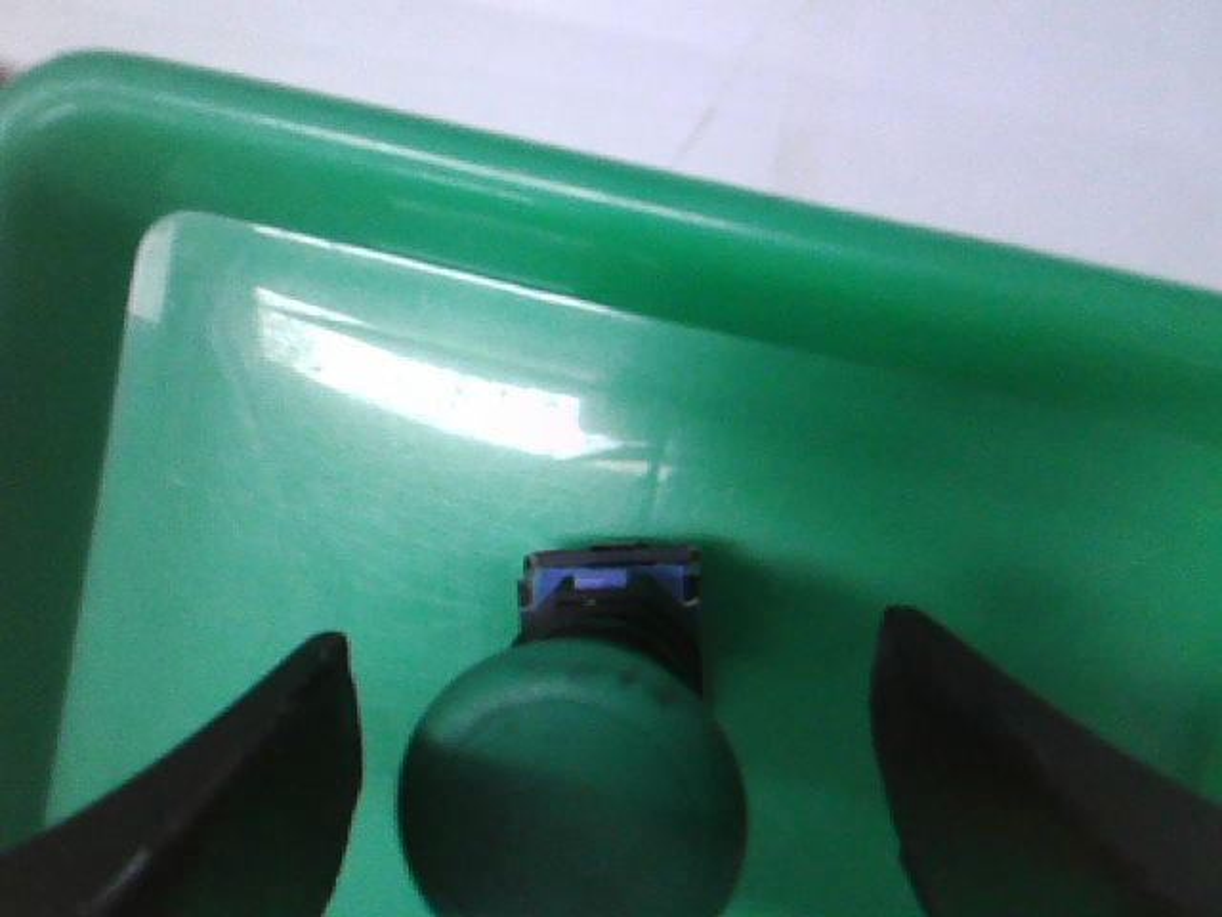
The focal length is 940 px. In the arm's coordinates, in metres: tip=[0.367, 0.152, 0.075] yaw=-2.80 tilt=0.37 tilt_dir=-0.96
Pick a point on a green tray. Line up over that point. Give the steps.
Green tray: pixel (961, 428)
Going straight down, the gripper lands at: (629, 694)
Gap right in the image ≈ 0.055 m
Gap up in the image ≈ 0.032 m
Image right, in the arm's axes = (cos(yaw), sin(yaw)) = (cos(-2.80), sin(-2.80)) = (-0.942, -0.335)
Image up, in the arm's axes = (-sin(yaw), cos(yaw)) = (0.335, -0.942)
Move = gap right × image right + gap up × image up = 0.055 × (-0.942, -0.335) + 0.032 × (0.335, -0.942) = (-0.041, -0.049) m
Target = tip + move = (0.367, 0.152) + (-0.041, -0.049) = (0.326, 0.103) m
Distance to move = √((-0.041)² + (-0.049)²) = 0.064 m
Already lined up (within 0.02 m)? 0.064 ≥ 0.02, so no
